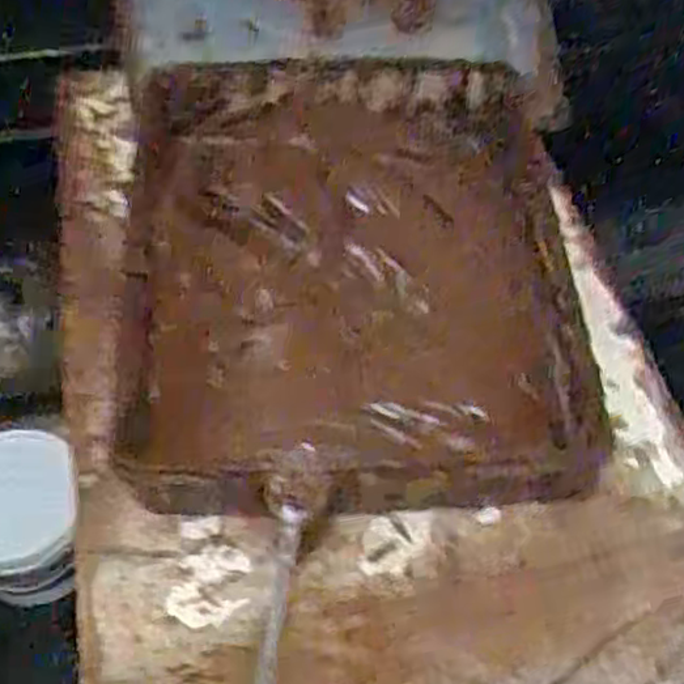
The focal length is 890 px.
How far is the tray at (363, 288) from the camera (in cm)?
60.7
